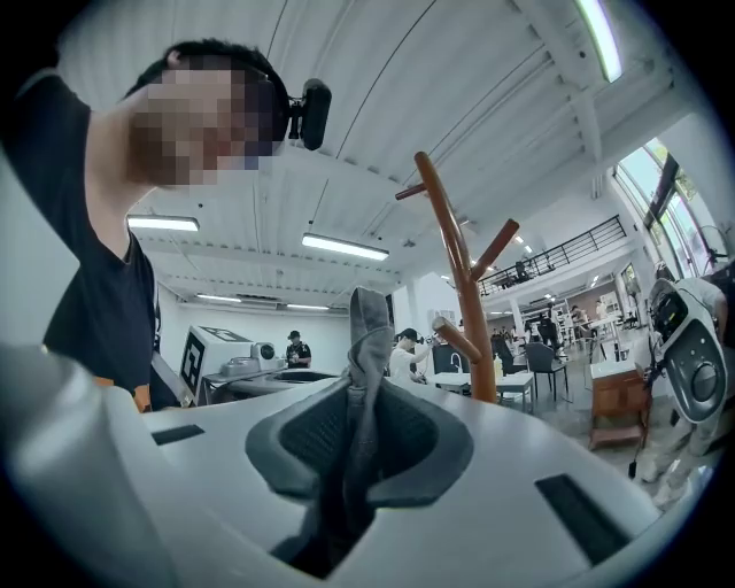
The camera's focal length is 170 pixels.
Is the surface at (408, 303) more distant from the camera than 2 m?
yes

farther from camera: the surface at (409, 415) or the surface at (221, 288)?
the surface at (221, 288)

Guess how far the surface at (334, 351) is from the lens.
4.1 m

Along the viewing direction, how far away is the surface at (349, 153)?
1.3 m

